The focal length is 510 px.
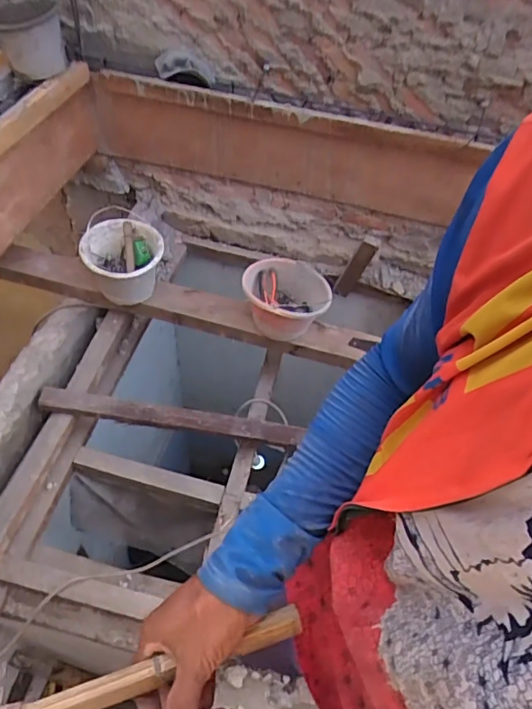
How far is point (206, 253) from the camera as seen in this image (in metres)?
2.096

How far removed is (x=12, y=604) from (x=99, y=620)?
231 mm

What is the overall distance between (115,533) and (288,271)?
0.961m

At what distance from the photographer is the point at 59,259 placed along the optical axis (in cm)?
162.2

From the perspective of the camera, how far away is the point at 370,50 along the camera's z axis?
1.576 metres

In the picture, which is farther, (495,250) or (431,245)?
(431,245)

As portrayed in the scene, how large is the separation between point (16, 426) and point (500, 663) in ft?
4.616

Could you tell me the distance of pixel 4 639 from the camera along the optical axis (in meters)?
1.534

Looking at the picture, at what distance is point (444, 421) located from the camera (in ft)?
0.884

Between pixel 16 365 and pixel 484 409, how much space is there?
1458 millimetres

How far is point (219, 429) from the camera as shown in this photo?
4.846 ft

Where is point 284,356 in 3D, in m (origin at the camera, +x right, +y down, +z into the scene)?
(0.059, 0.007, 1.642)

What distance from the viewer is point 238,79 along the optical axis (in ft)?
5.796

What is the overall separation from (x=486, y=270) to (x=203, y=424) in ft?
4.198

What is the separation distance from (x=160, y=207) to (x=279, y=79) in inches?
25.74

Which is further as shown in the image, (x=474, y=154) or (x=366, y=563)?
(x=474, y=154)

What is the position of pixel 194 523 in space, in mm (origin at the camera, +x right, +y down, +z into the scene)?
(-228, 538, 1636)

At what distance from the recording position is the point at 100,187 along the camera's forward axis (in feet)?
6.796

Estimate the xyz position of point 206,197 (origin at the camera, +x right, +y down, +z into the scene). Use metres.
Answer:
(-0.228, -0.608, 1.987)

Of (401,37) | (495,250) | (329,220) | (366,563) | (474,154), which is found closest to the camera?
(495,250)

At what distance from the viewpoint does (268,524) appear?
16.75 inches

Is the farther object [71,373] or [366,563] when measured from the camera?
[71,373]

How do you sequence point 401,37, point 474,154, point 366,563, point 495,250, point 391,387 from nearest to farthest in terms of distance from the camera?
1. point 495,250
2. point 366,563
3. point 391,387
4. point 401,37
5. point 474,154
